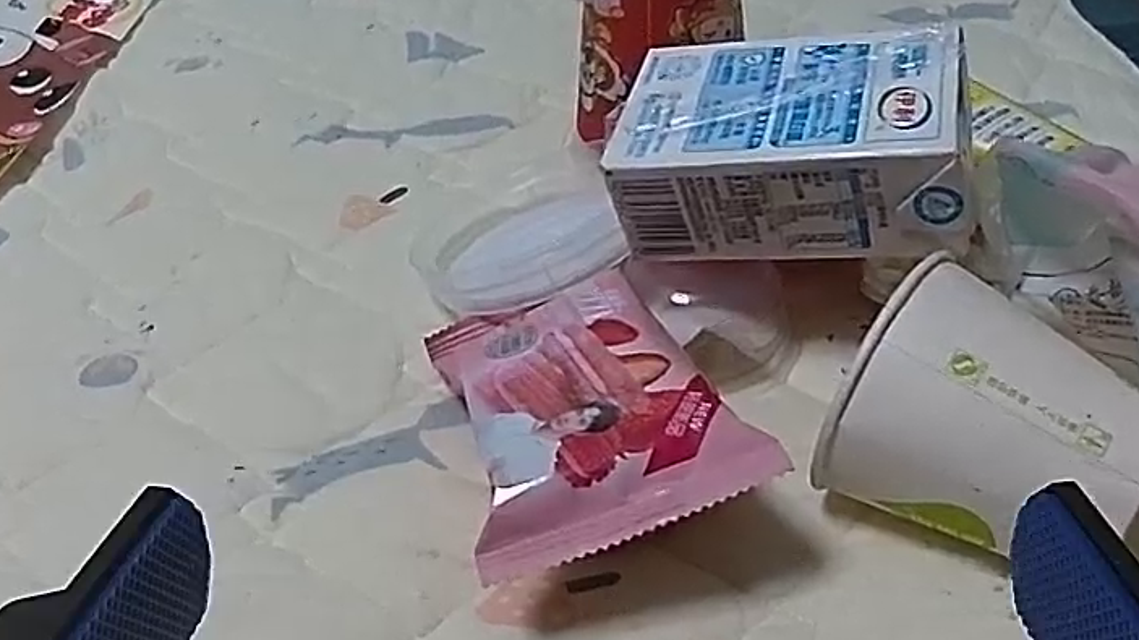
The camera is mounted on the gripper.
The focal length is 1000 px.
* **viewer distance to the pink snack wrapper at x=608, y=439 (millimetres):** 240
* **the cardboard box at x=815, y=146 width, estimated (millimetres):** 70
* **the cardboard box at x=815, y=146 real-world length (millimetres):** 106
